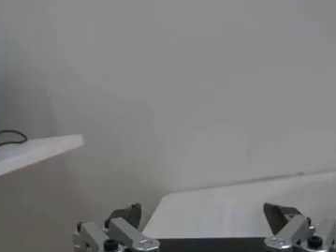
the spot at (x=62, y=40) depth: 0.780 metres
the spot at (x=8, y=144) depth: 0.605 metres
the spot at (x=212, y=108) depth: 0.717 metres
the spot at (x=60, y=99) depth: 0.811 metres
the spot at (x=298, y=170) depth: 0.693 metres
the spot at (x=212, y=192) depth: 0.714 metres
